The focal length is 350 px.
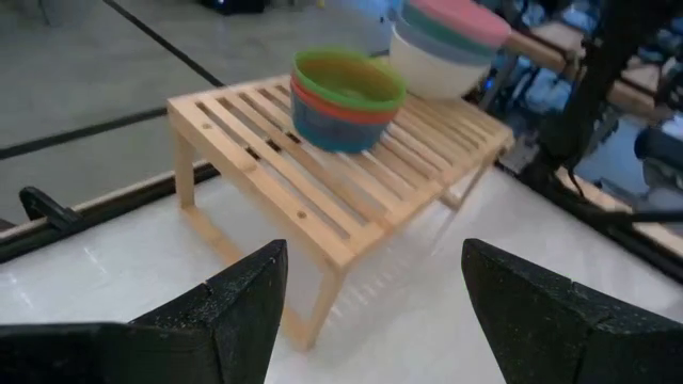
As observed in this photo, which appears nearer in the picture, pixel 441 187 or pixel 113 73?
pixel 441 187

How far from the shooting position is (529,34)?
1.92 m

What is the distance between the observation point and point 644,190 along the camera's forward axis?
2.64 meters

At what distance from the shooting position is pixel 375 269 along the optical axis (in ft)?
1.63

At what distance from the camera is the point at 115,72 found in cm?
210.9

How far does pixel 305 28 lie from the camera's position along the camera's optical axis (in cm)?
360.0

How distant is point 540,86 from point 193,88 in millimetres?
2856

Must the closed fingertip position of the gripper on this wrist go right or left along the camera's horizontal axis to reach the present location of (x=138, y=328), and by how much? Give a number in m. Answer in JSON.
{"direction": "left", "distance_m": 0.035}

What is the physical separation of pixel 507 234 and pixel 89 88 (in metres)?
2.28

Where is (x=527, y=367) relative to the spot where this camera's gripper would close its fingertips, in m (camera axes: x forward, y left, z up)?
(-0.034, -0.030, -0.019)

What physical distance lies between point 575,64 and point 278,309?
6.961 feet

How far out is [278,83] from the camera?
441 mm

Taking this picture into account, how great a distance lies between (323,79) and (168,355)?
368 mm

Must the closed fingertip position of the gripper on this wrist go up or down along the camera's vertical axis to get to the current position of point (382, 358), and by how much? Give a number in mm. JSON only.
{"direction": "down", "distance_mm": 173}

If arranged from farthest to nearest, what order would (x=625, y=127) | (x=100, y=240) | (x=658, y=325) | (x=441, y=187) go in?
(x=625, y=127) > (x=100, y=240) > (x=441, y=187) > (x=658, y=325)

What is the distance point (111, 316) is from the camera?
1.179ft

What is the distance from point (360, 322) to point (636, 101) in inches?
84.22

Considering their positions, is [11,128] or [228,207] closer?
[228,207]

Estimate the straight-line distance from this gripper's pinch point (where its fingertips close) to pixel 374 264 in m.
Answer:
0.40

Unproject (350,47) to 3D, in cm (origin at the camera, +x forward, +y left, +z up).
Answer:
(356.6, -6.0, 153.3)

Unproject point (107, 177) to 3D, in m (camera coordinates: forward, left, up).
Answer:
(1.540, 1.068, 0.081)

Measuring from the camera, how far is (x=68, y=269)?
37.9 centimetres

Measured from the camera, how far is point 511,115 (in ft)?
10.20

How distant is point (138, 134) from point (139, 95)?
0.38 meters

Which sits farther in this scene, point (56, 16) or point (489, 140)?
point (56, 16)

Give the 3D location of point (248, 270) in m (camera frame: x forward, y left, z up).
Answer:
(0.082, 0.023, -0.018)

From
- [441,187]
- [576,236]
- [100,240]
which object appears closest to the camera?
[441,187]
